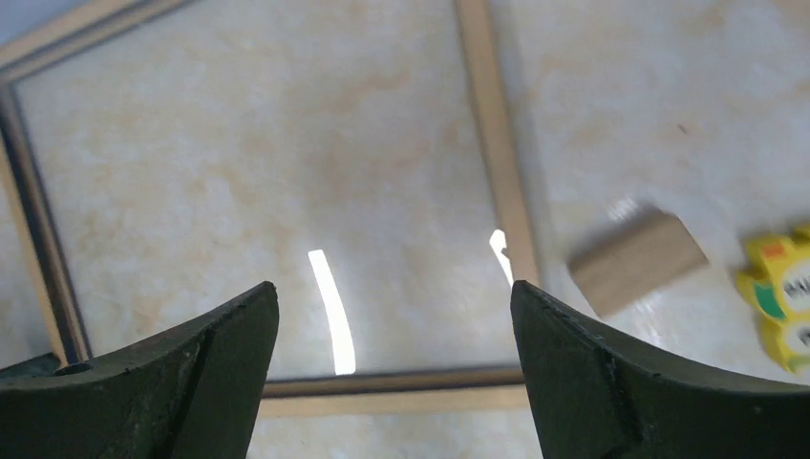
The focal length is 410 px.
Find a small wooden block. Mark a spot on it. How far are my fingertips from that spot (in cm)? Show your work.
Where the fingertips would meet: pixel (394, 289), depth ≈ 14.9 cm
Small wooden block: pixel (642, 258), depth ≈ 21.3 cm
Ahead = object depth − fingertip depth = 21.3 − 14.9 = 6.4 cm
Right of the fingertips ≈ 12.7 cm
Down from the fingertips ≈ -0.7 cm
Distance = √(ahead² + right² + down²) = √(6.4² + 12.7² + (-0.7)²) = 14.2 cm
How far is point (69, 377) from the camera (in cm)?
6.5
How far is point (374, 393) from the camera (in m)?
0.303
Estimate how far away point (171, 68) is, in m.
0.317
